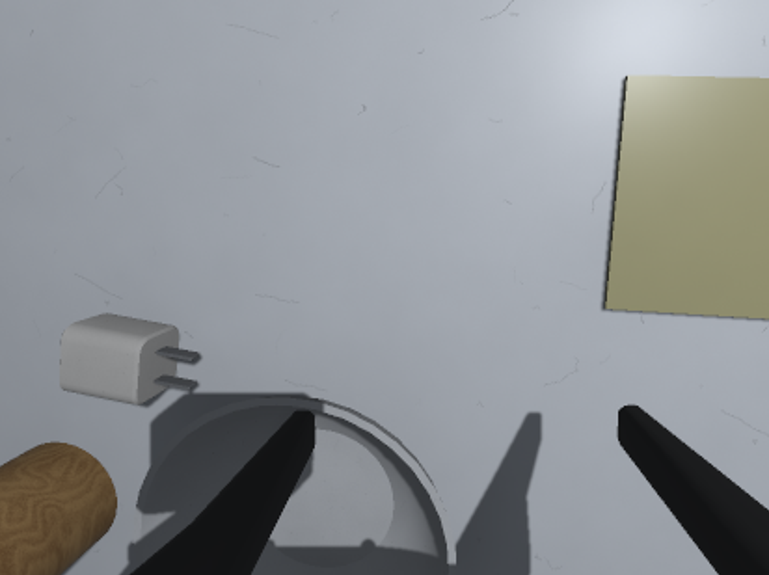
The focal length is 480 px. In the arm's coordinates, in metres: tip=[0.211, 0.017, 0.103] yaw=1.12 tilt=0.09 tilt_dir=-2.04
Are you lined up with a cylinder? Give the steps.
Cylinder: pixel (28, 525)
Where the gripper would land: (470, 356)
Gap right in the picture ≈ -0.171 m
Gap up in the picture ≈ -0.057 m
Picture right, in the arm's axes = (cos(yaw), sin(yaw)) = (cos(1.12), sin(1.12)) = (0.436, 0.900)
Picture up, in the arm's axes = (-sin(yaw), cos(yaw)) = (-0.900, 0.436)
Move = gap right × picture right + gap up × picture up = -0.171 × (0.436, 0.900) + (-0.057) × (-0.900, 0.436) = (-0.023, -0.179) m
Goal = tip + move = (0.211, 0.017) + (-0.023, -0.179) = (0.188, -0.162) m
Distance to move = √((-0.023)² + (-0.179)²) = 0.180 m
Lined up (within 0.02 m)? 0.180 ≥ 0.02, so no
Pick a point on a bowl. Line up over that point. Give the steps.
Bowl: pixel (332, 521)
Where the gripper would land: (470, 356)
Gap right in the picture ≈ -0.062 m
Gap up in the picture ≈ -0.077 m
Picture right, in the arm's axes = (cos(yaw), sin(yaw)) = (cos(1.12), sin(1.12)) = (0.436, 0.900)
Picture up, in the arm's axes = (-sin(yaw), cos(yaw)) = (-0.900, 0.436)
Move = gap right × picture right + gap up × picture up = -0.062 × (0.436, 0.900) + (-0.077) × (-0.900, 0.436) = (0.042, -0.089) m
Goal = tip + move = (0.211, 0.017) + (0.042, -0.089) = (0.253, -0.072) m
Distance to move = √(0.042² + (-0.089)²) = 0.098 m
Lined up before the move (within 0.02 m)? 0.098 ≥ 0.02, so no
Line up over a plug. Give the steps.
Plug: pixel (121, 358)
Where the gripper would land: (470, 356)
Gap right in the picture ≈ -0.134 m
Gap up in the picture ≈ 0.006 m
Picture right, in the arm's axes = (cos(yaw), sin(yaw)) = (cos(1.12), sin(1.12)) = (0.436, 0.900)
Picture up, in the arm's axes = (-sin(yaw), cos(yaw)) = (-0.900, 0.436)
Move = gap right × picture right + gap up × picture up = -0.134 × (0.436, 0.900) + 0.006 × (-0.900, 0.436) = (-0.064, -0.118) m
Goal = tip + move = (0.211, 0.017) + (-0.064, -0.118) = (0.147, -0.101) m
Distance to move = √((-0.064)² + (-0.118)²) = 0.134 m
Lined up before the move (within 0.02 m)? 0.134 ≥ 0.02, so no
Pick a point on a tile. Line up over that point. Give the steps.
Tile: pixel (740, 196)
Where the gripper would land: (470, 356)
Gap right in the picture ≈ 0.102 m
Gap up in the picture ≈ 0.065 m
Picture right, in the arm's axes = (cos(yaw), sin(yaw)) = (cos(1.12), sin(1.12)) = (0.436, 0.900)
Picture up, in the arm's axes = (-sin(yaw), cos(yaw)) = (-0.900, 0.436)
Move = gap right × picture right + gap up × picture up = 0.102 × (0.436, 0.900) + 0.065 × (-0.900, 0.436) = (-0.014, 0.120) m
Goal = tip + move = (0.211, 0.017) + (-0.014, 0.120) = (0.197, 0.137) m
Distance to move = √((-0.014)² + 0.120²) = 0.121 m
Lined up before the move (within 0.02 m)? 0.121 ≥ 0.02, so no
